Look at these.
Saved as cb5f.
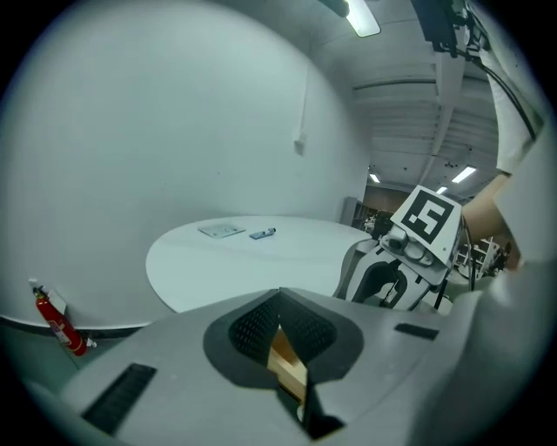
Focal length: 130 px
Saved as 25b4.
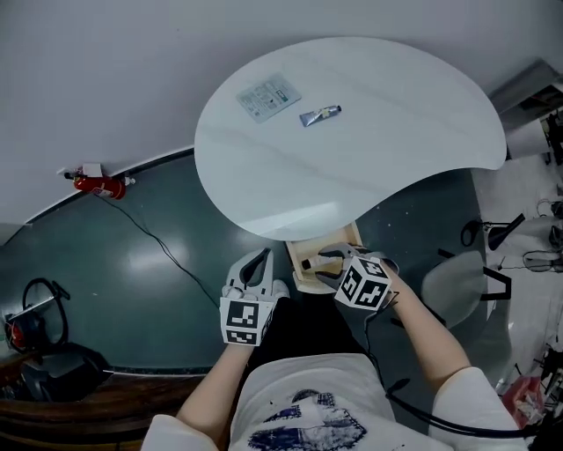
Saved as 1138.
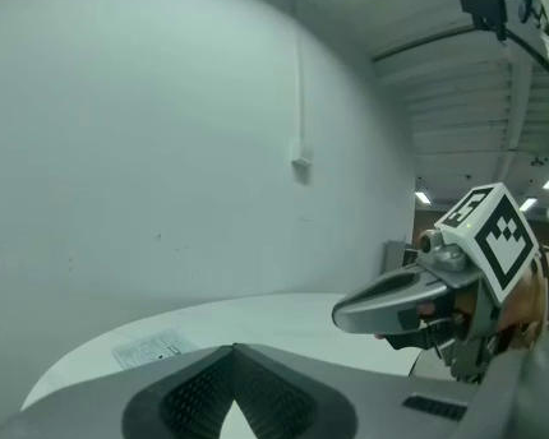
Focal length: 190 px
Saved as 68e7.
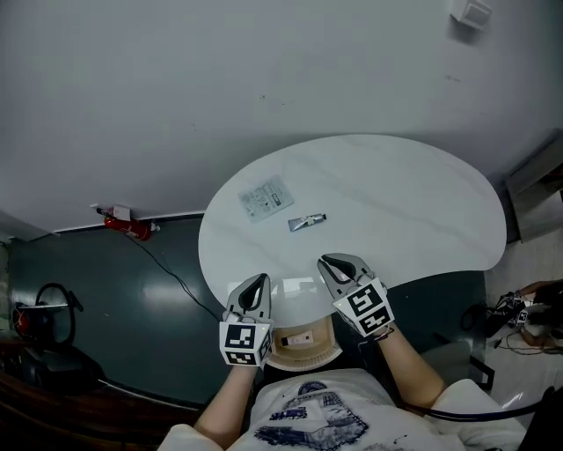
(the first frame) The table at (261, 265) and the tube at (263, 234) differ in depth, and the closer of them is the table.
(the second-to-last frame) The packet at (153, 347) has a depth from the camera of 11 in.
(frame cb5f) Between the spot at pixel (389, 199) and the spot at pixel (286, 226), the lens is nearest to the spot at pixel (286, 226).
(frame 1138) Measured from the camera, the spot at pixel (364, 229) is 49 in away.
